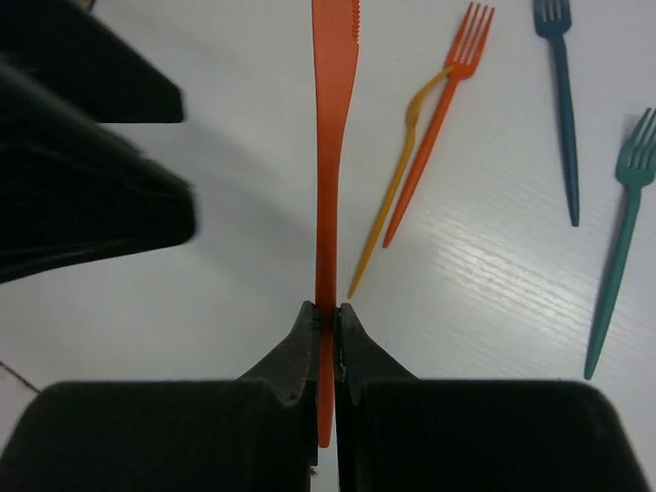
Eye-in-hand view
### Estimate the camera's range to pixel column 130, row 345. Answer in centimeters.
Roughly 33.4 cm.

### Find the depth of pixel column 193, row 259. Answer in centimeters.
32.4 cm or so.

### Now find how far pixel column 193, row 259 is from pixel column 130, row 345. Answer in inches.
Straight line: 3.6 in.

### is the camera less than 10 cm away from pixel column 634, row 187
no

